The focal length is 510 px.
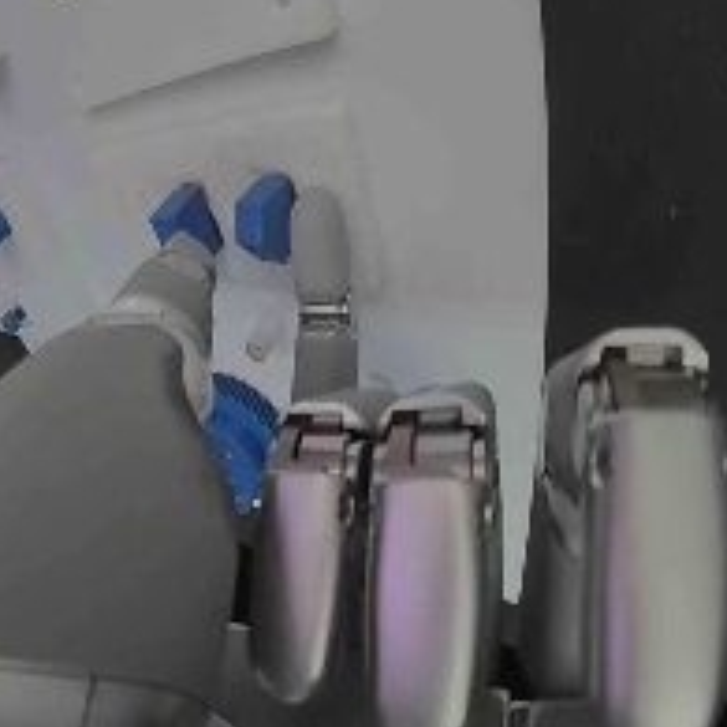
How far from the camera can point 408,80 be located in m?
0.121

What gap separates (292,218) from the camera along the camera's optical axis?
13.8 cm

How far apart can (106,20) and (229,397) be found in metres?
0.142

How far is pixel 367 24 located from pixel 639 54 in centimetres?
6.6

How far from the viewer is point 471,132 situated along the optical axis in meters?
0.124

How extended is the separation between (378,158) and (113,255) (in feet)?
0.477

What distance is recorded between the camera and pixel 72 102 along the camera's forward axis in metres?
0.166

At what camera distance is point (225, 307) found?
20.5 cm

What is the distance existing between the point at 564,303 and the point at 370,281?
0.059 meters

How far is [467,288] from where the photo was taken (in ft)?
0.502

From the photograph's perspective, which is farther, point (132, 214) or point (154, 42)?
point (132, 214)

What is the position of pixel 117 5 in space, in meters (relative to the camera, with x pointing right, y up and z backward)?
(-0.070, 0.088, -0.125)

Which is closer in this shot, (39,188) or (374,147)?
(374,147)

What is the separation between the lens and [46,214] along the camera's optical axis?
0.706ft

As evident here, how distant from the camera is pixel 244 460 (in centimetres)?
23.7

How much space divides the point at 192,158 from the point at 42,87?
8.4 cm

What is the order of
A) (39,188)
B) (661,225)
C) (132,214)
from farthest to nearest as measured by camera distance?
(39,188)
(132,214)
(661,225)

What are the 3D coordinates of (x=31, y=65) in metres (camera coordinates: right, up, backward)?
(-0.131, 0.099, -0.161)

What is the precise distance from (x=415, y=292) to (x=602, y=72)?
0.077 metres

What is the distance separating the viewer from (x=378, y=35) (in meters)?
0.116

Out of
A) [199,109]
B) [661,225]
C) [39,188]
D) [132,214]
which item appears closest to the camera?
[661,225]

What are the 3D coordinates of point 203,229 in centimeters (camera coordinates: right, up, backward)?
(-5.3, 3.6, -16.0)
